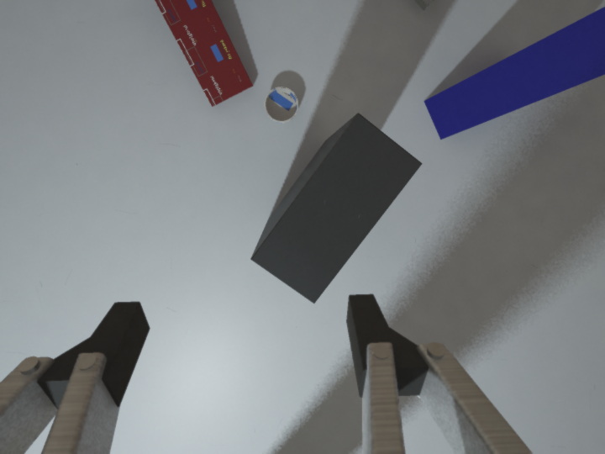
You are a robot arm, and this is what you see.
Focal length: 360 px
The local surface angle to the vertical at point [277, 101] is 90°.
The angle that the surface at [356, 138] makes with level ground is 0°.
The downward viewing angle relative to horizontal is 81°.
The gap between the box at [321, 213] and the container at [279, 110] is 4.4 centimetres.
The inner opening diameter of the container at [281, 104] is 3.5 centimetres.
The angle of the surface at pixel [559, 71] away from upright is 37°.
